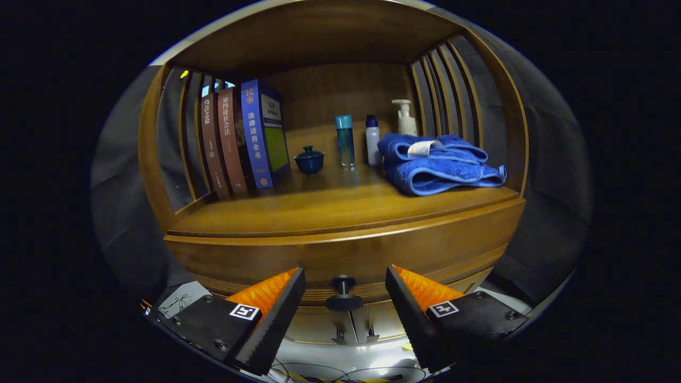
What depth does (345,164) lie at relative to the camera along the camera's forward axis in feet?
1.41

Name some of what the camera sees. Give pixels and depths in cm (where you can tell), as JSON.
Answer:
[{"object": "countertop", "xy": [319, 207]}, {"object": "dark cap", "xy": [371, 121], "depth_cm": 39.5}, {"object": "pump dispenser", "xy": [406, 118], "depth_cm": 36.7}, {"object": "drawer knob", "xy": [343, 294]}, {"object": "tall teal bottle", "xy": [345, 140], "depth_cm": 41.2}, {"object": "small dark blue lidded cup", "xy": [309, 159], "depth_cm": 40.4}]

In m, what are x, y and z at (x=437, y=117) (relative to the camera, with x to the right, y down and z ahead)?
(0.238, -0.239, 0.354)

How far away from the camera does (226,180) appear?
322mm

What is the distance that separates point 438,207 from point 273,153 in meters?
0.37

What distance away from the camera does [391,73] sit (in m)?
0.38

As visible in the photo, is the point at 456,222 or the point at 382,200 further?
the point at 382,200

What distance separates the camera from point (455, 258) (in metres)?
0.16

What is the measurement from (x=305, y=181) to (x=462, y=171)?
282 mm

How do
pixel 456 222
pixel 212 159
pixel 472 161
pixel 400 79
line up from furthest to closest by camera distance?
pixel 400 79 > pixel 212 159 > pixel 472 161 > pixel 456 222

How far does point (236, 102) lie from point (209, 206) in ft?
0.86

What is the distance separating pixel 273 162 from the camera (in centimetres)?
37.9

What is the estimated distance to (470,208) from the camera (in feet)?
0.52

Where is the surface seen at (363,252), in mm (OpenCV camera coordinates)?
(18, 56, 152)

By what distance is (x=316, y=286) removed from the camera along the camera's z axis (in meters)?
0.17

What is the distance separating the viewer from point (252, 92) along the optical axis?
27.0 centimetres

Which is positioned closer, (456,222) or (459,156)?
(456,222)

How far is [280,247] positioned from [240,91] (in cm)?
40.3
